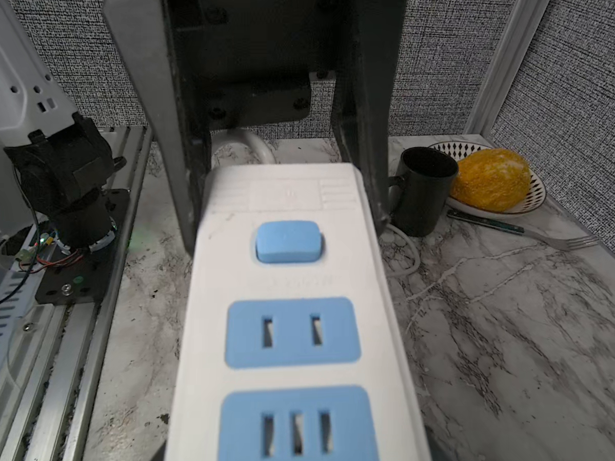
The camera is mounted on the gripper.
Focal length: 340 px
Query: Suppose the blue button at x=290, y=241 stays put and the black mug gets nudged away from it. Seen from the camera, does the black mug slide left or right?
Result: right
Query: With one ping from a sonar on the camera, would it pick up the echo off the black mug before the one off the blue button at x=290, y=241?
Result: no
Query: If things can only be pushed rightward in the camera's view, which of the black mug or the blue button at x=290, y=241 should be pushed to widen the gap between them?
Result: the black mug
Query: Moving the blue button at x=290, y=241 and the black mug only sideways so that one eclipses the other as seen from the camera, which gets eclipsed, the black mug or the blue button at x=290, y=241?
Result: the black mug
